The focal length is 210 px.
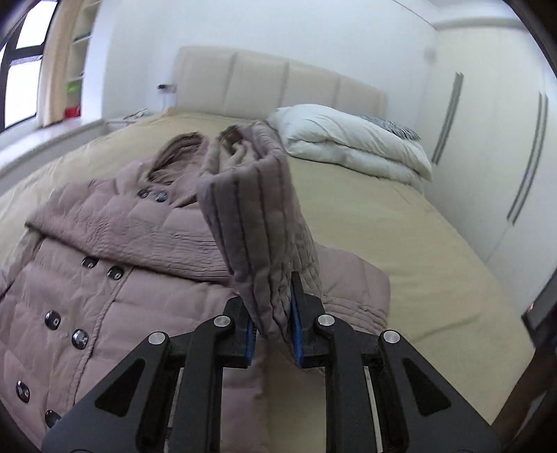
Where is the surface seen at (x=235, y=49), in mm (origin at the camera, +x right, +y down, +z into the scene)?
(-305, -1492, 1358)

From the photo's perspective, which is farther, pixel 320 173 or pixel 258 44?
pixel 258 44

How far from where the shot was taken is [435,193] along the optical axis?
146.0 centimetres

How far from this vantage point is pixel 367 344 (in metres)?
0.065

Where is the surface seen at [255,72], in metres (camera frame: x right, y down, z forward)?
(-0.129, -1.225, 1.415)

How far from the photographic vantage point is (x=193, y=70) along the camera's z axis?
1393 mm

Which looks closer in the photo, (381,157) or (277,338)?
(277,338)

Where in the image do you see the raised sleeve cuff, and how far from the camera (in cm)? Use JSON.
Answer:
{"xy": [258, 223], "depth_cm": 7.2}

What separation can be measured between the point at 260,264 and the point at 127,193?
46.1 cm

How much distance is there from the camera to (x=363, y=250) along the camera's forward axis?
1.523ft

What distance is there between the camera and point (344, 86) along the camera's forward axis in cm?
146.9

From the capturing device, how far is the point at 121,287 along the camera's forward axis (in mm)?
240

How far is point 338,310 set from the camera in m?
0.185

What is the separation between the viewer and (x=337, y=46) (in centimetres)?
134.0

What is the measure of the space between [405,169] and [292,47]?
1.393 metres

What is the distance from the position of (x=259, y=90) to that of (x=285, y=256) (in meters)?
1.777

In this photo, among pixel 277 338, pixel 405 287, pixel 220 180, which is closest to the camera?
pixel 220 180

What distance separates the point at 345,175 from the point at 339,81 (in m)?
1.153
